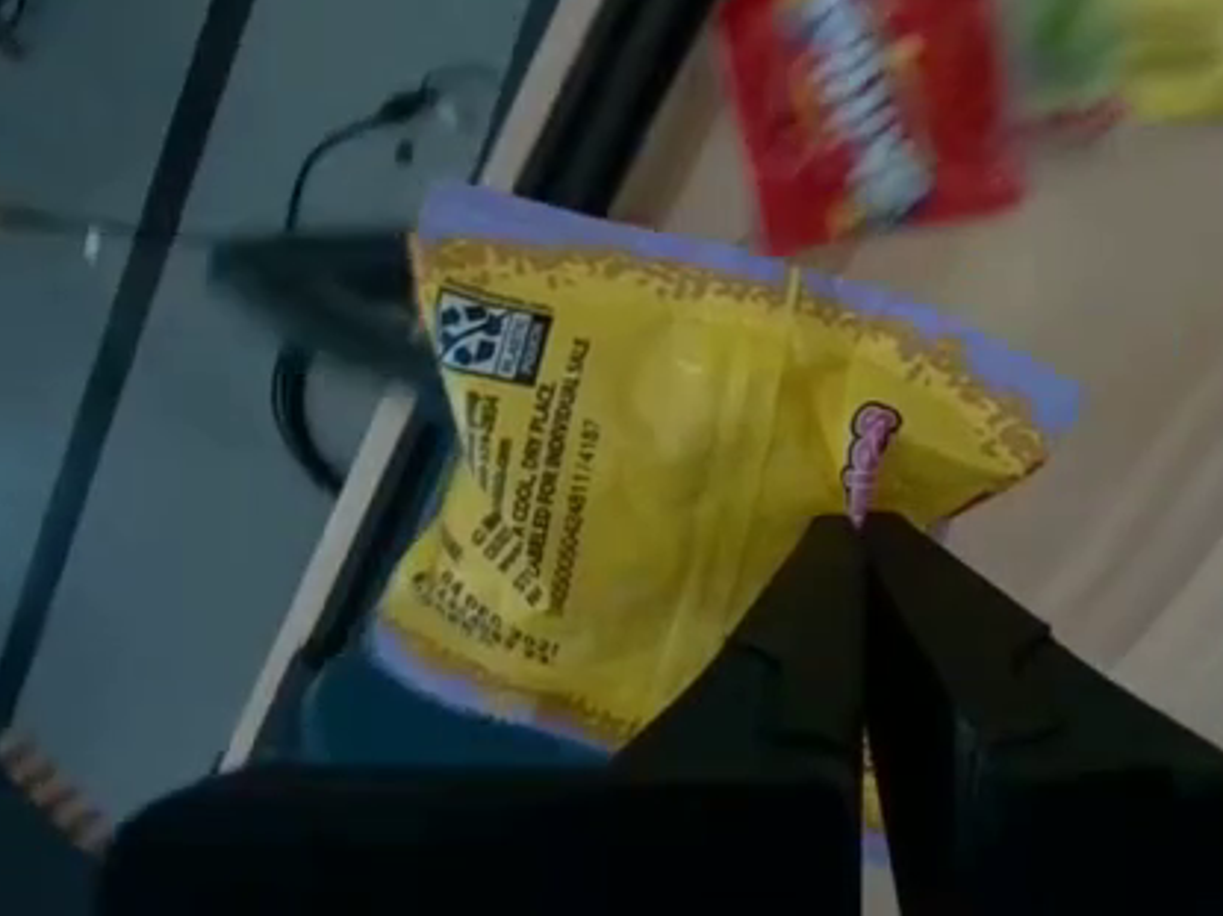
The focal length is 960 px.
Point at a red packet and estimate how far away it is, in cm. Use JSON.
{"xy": [856, 1], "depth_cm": 22.4}
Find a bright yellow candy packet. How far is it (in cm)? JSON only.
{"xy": [705, 396], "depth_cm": 10.2}
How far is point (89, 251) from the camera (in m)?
1.519
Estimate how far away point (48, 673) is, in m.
1.686
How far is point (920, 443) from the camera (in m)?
0.104
